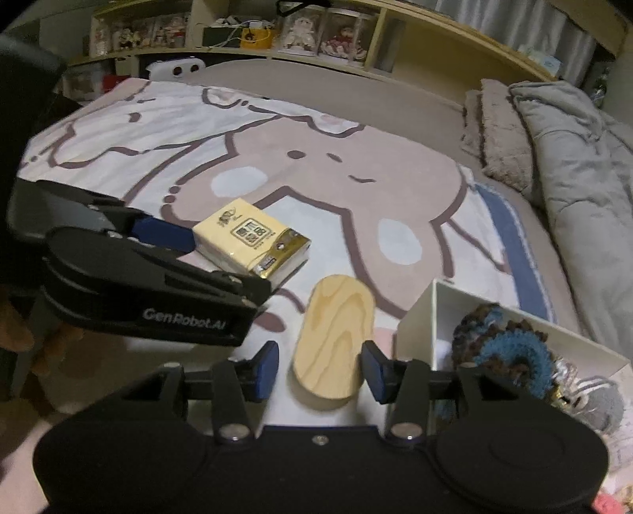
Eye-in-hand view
Compute the depth of the surface at x=434, y=127 in camera coordinates. I need it in centimeters.
Answer: 62.0 cm
What's the camera depth reading for the surface at x=332, y=401? I need it in centimeters.
Answer: 14.9 cm
How far is the surface at x=434, y=127 from the surface at x=553, y=335? I need it in centimeters.
Answer: 60.7 cm
Which is closest to the camera between the surface at x=553, y=335 and the surface at x=565, y=171?
Answer: the surface at x=553, y=335
Tell me the distance from the viewpoint to the surface at x=261, y=335. I need it in centimeters.
Answer: 18.1 cm
What's the z-distance of the surface at x=350, y=92 from the camera? I need it in centimeters.
Answer: 63.0 cm
What's the distance to the surface at x=561, y=213 from the camera position? I need it in centimeters.
Answer: 38.2 cm
